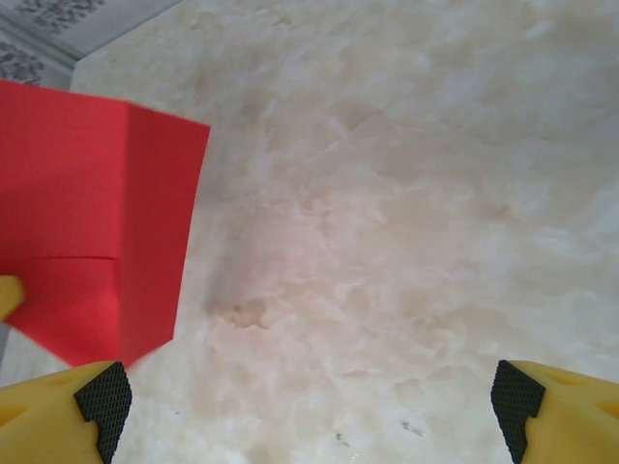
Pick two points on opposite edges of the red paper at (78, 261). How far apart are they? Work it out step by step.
True size ≈ 16.4 cm
Opposite edges: (63, 359), (105, 98)
Size in pixels = √((105 - 63)² + (359 - 98)²) = 264 px
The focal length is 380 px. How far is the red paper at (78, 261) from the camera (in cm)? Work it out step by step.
Depth = focal length × true size / size in pixels = 380 × 16.4 / 264 = 23.6 cm
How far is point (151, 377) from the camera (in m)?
0.399
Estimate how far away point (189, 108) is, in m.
0.471
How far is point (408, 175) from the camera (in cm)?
29.0
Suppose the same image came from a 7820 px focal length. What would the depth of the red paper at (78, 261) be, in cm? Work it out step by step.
Depth = focal length × true size / size in pixels = 7820 × 16.4 / 264 = 485.8 cm
